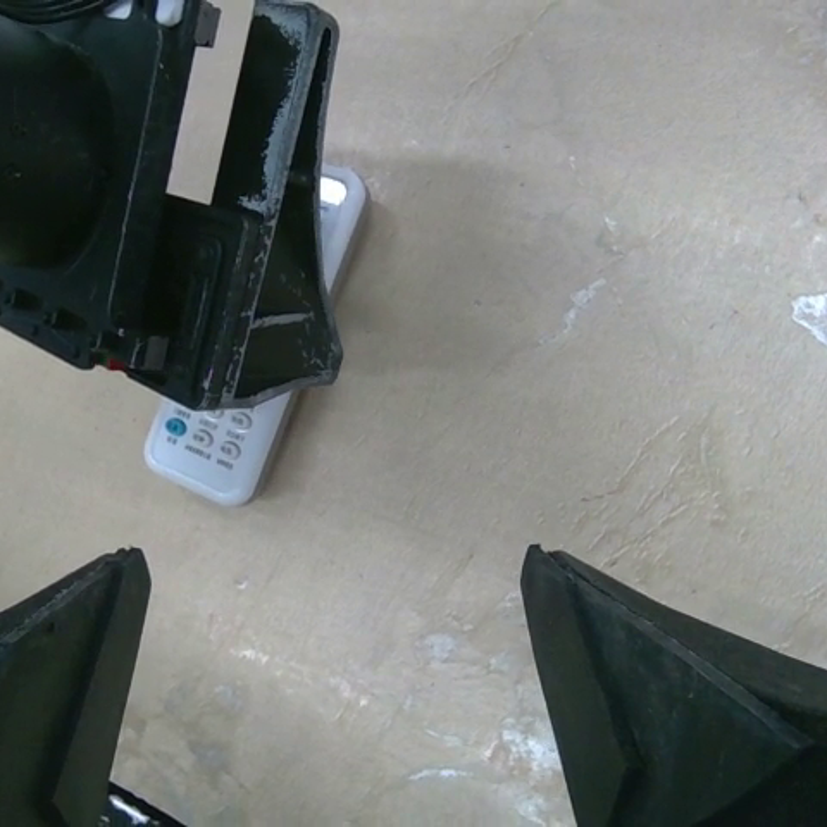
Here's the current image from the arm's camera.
Q: lateral offset of the slim white remote control from the end effector's fingertips. In mm, please. No need to be exact. Answer in a sentence.
Answer:
To be in line with the slim white remote control, the fingertips should slide 50 mm to the left.
what's the forward distance to the slim white remote control from the fingertips along the approach axis
In mm, please. No need to be exact. Answer in a sentence.
Answer:
Looking down the gripper's axis, the fingertips are behind the slim white remote control by 102 mm.
